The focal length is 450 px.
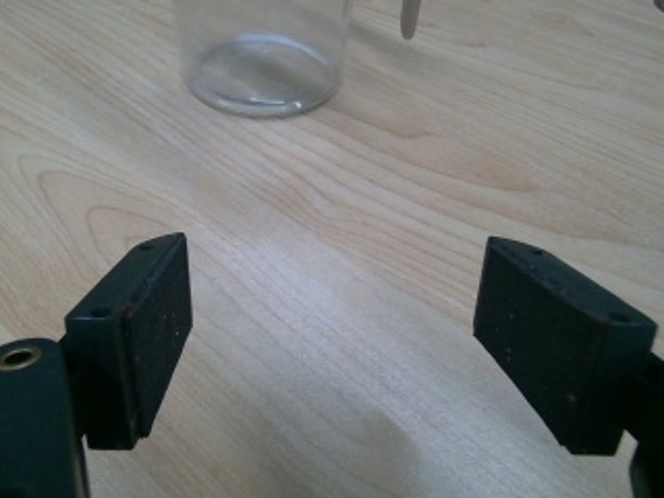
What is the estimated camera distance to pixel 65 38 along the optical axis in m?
0.228

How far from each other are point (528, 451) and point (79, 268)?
147 millimetres

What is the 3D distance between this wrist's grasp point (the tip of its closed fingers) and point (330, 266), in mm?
44

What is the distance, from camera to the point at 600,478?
0.126 metres

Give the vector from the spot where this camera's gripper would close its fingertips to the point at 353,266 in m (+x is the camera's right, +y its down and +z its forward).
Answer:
(0.008, 0.000, 0.046)

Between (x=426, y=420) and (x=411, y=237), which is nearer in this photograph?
(x=426, y=420)

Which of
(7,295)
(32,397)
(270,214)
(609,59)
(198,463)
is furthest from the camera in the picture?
(609,59)

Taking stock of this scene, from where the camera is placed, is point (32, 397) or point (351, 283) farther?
point (351, 283)

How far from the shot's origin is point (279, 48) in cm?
17.9

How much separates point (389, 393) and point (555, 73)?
212 millimetres

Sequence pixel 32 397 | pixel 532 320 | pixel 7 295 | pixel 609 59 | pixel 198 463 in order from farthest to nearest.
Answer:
1. pixel 609 59
2. pixel 7 295
3. pixel 198 463
4. pixel 532 320
5. pixel 32 397

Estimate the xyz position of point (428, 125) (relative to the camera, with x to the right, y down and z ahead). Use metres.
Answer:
(0.044, -0.058, 0.214)

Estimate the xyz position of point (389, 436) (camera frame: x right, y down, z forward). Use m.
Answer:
(0.015, 0.051, 0.124)

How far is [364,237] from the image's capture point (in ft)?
0.549

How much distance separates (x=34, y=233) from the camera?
0.492 ft

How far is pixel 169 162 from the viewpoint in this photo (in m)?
0.179

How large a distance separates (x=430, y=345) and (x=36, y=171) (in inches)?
6.33

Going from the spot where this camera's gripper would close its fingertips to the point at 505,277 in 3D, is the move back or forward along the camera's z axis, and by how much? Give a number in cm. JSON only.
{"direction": "back", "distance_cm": 2.1}

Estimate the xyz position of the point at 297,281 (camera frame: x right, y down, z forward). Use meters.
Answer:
(-0.012, 0.011, 0.152)

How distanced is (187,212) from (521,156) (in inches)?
5.77

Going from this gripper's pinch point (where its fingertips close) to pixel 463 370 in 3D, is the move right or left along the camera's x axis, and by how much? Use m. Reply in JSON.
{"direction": "right", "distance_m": 0.040}

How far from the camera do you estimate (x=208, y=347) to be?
0.437 ft

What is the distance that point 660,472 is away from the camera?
6.6 cm

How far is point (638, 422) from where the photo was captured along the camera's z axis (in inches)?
2.77

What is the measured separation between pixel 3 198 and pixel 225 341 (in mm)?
104

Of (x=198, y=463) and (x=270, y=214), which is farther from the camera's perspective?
(x=270, y=214)

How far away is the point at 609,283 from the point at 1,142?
0.242 m
